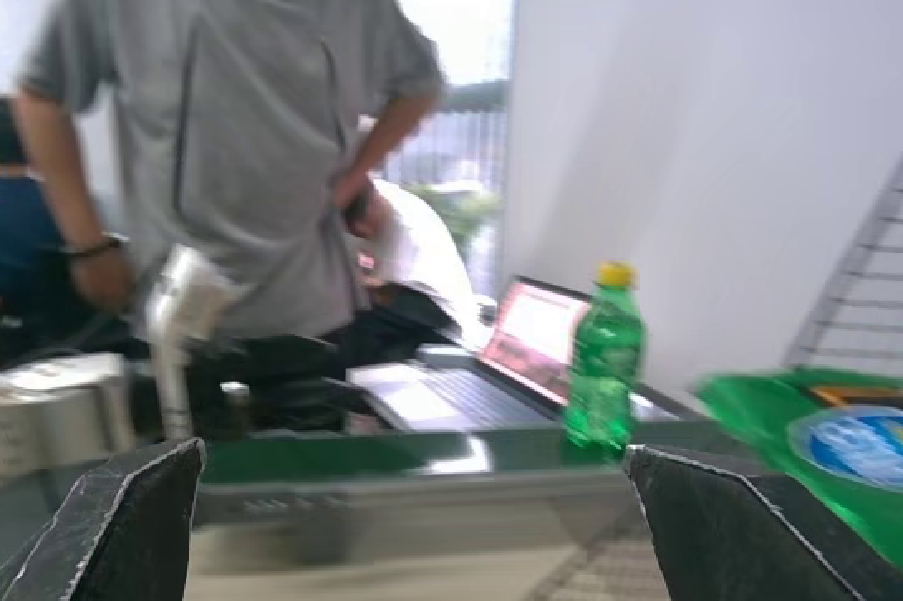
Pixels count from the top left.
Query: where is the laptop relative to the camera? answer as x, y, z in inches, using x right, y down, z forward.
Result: (11.2, -0.5, 50.1)
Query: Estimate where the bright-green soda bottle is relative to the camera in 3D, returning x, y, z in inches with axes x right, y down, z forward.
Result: (7.3, -1.8, 19.4)
